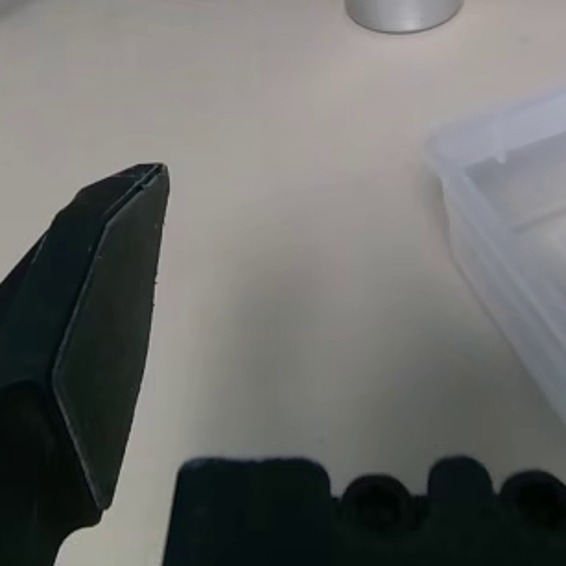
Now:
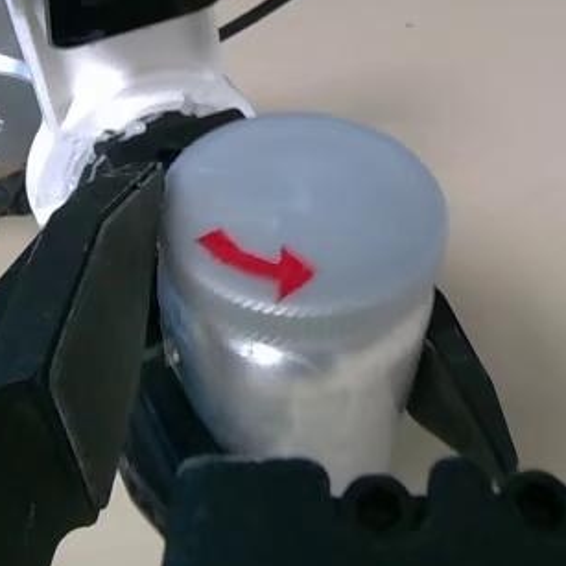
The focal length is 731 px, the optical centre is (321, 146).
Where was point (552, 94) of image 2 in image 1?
out of view
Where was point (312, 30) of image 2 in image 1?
out of view
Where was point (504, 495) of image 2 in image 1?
on the gripper
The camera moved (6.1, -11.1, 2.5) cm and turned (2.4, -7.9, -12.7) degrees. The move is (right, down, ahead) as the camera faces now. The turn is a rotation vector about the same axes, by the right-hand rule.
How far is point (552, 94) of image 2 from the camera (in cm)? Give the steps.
In image 1: out of view, so can't triangulate
Estimated depth ≈ 43.4 cm
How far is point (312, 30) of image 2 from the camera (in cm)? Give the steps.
In image 1: out of view, so can't triangulate
Estimated depth ≈ 52.2 cm
